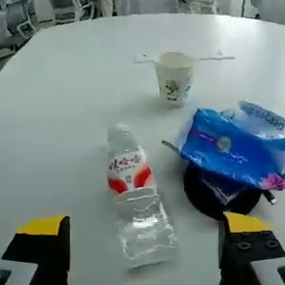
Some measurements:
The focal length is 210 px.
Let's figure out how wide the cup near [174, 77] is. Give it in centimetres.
5.8 cm

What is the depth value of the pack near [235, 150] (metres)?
0.220 m

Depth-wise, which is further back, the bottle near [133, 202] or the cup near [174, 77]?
the cup

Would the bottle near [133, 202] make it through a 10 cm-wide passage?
yes

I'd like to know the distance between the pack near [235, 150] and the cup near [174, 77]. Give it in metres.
0.158 m

